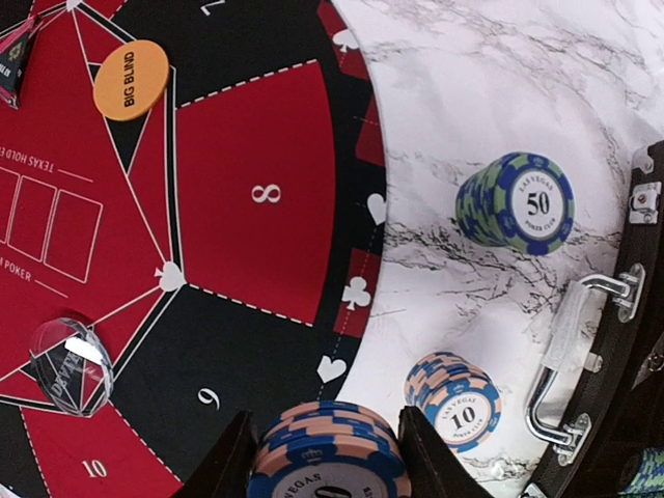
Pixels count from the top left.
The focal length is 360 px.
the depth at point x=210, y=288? 171 millimetres.
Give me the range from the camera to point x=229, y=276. 171 millimetres.
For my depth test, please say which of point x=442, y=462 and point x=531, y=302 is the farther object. Point x=531, y=302.
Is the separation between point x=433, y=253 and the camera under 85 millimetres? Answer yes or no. No.
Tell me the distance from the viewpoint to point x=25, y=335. 169 millimetres.
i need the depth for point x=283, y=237 171 millimetres.
